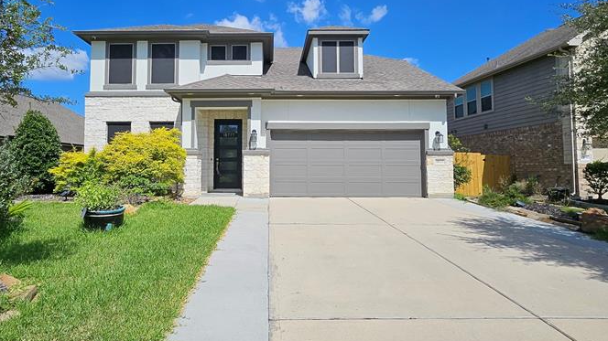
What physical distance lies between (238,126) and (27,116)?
7.27 metres

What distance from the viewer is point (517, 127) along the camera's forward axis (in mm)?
15805

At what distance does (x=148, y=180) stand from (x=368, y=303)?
8509 millimetres

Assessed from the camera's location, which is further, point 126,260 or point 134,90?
point 134,90

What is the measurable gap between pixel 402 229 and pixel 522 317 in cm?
384

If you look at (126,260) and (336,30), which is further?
(336,30)

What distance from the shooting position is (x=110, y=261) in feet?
14.5

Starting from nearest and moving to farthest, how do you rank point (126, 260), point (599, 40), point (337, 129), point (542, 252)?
point (126, 260) → point (542, 252) → point (599, 40) → point (337, 129)

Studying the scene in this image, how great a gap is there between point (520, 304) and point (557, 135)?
1247 centimetres

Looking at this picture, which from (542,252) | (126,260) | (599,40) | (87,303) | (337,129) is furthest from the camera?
(337,129)

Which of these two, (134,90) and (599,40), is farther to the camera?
(134,90)

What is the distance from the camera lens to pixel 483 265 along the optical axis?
5302 millimetres

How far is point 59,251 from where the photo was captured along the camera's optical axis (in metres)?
4.77

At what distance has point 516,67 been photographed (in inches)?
625

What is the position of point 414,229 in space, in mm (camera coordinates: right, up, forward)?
(2178, -1183, 7626)

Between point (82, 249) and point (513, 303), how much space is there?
552cm

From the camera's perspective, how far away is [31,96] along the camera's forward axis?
3.50 metres

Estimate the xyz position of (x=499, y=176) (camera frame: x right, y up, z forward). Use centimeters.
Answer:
(761, -22, 1523)

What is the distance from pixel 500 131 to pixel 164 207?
1481 cm

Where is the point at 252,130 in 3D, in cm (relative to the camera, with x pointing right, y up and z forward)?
(-189, 142, 1214)

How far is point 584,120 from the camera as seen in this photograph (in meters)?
7.88

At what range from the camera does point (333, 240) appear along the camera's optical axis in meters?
6.34

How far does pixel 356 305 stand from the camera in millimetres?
3705
